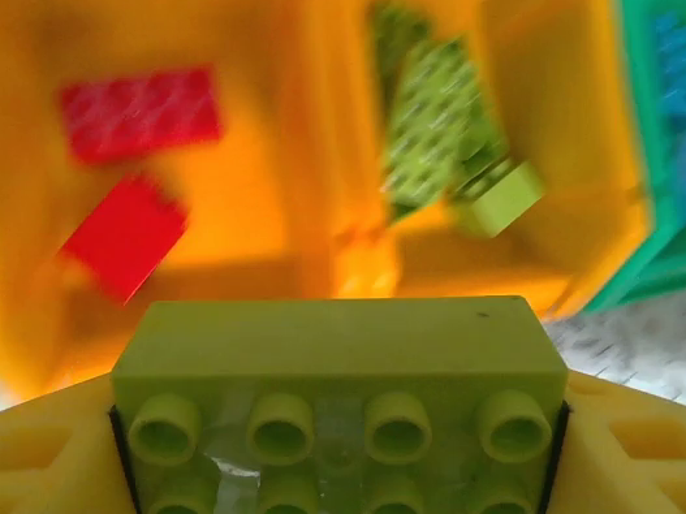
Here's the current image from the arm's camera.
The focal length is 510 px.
Does reaching the red lego at pixel [130, 232] with the camera take a longer move than reaching the lime green lego at pixel [372, 409]?
yes
Once the image is turned upside down by a half-turn rotation, is the lime green lego at pixel [372, 409] on the left or right of the red lego at pixel [130, 232]?
left
To stretch a string straight from the camera to one object, which needs the longer string, the red lego at pixel [130, 232] or the lime green lego at pixel [372, 409]?
the red lego
A tool is carried from the lime green lego at pixel [372, 409] straight over to the red lego at pixel [130, 232]. Does it head left or right in the picture?
left
